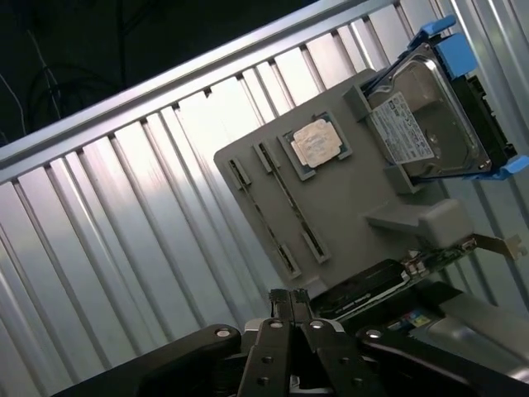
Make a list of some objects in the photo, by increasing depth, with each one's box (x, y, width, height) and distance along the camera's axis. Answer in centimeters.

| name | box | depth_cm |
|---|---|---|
| hard drive | [366, 41, 150, 140] | 24.9 |
| computer processor | [279, 112, 73, 68] | 35.0 |

